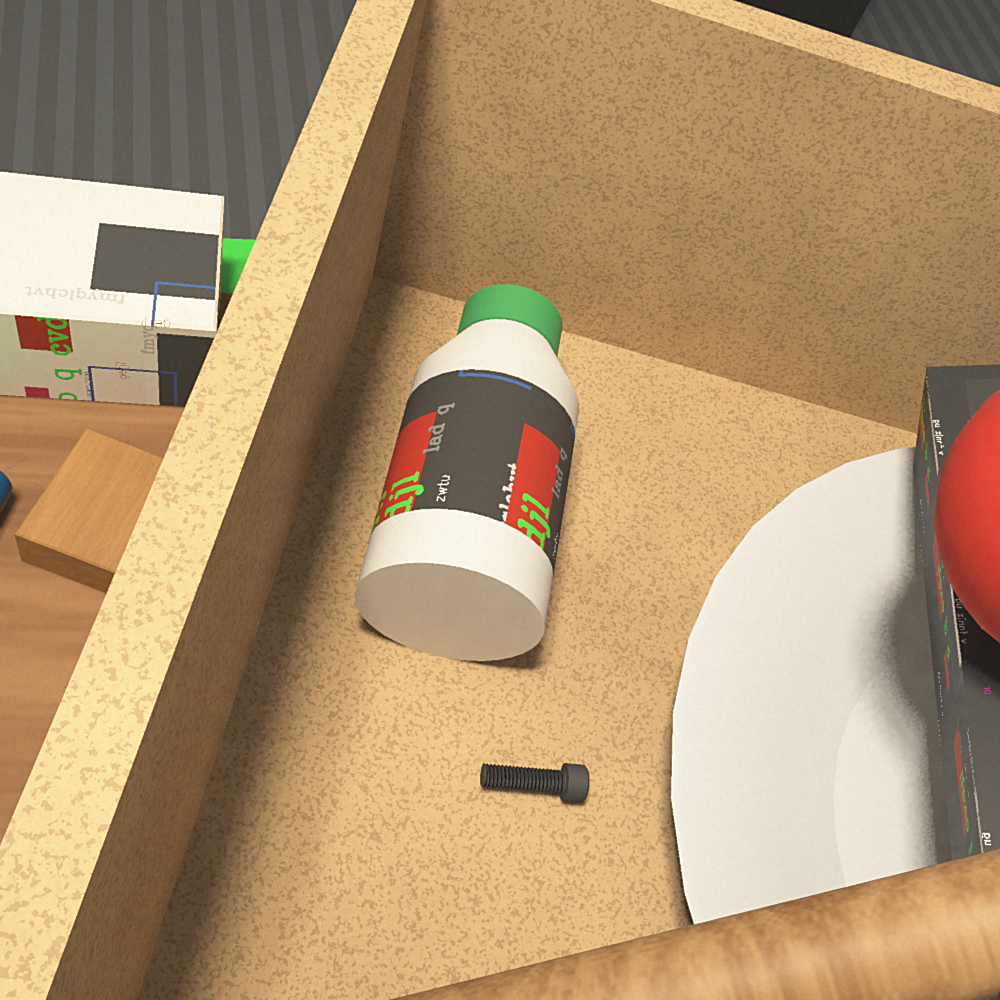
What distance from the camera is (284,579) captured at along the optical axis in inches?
11.51

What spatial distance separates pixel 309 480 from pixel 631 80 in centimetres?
13.7

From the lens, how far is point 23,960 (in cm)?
12.9

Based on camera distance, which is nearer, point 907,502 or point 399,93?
point 399,93

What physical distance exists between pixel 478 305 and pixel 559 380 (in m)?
0.038

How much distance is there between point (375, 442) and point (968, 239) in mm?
176

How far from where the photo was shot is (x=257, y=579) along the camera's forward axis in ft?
0.808

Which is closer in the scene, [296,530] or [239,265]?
[296,530]

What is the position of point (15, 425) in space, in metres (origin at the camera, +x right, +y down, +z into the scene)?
(-0.132, -0.020, 0.301)

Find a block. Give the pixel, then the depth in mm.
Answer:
[89, 510], 277 mm

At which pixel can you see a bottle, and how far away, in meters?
[476, 487], 0.264 meters

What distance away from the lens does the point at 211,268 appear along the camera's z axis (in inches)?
11.80

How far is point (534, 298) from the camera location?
315 mm

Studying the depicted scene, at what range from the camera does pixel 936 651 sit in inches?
11.26

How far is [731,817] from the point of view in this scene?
267 millimetres

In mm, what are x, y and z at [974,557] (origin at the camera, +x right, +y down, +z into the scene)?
(92, 11, 215)

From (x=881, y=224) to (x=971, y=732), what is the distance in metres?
0.145

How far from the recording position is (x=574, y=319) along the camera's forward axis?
0.358 metres

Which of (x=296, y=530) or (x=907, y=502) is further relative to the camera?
(x=907, y=502)
